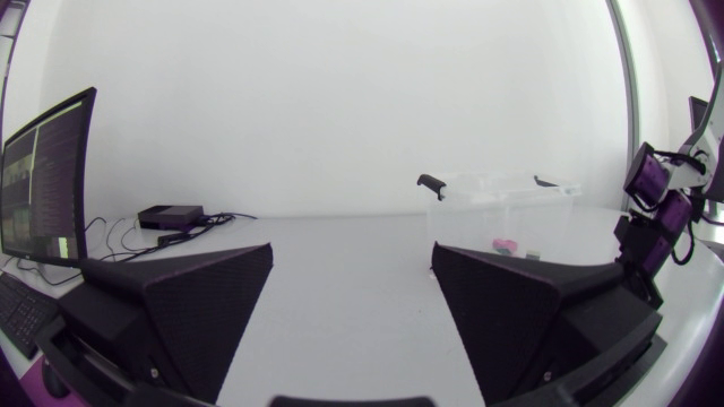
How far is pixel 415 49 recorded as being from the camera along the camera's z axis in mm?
711

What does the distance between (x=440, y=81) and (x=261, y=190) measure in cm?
67.2

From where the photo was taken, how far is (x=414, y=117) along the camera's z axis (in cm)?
75.4

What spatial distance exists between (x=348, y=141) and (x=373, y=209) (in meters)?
0.227

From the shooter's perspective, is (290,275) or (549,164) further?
(549,164)

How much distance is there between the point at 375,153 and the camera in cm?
77.7

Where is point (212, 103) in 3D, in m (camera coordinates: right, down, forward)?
(-0.470, -0.273, 0.745)

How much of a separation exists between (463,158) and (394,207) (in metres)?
0.278

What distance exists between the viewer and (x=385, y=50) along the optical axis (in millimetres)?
714

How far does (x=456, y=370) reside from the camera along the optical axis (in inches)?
8.57

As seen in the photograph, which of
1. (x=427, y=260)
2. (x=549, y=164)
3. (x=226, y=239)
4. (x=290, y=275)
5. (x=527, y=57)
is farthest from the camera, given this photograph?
(x=549, y=164)

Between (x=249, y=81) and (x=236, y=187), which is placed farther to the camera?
(x=236, y=187)

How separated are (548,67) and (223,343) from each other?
3.760ft

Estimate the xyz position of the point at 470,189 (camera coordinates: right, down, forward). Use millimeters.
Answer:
(241, 10, 483)

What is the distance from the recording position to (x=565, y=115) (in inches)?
29.03

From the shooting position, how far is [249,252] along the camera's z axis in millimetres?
84

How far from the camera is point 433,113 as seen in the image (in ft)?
2.463

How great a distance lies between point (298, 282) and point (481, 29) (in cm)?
93.3

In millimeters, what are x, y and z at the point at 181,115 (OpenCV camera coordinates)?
(-608, -246, 751)

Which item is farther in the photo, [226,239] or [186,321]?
[226,239]

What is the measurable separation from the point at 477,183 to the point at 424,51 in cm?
47.8

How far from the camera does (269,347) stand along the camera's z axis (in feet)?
0.886

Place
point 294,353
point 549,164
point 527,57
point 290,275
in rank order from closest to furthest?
point 294,353, point 290,275, point 527,57, point 549,164
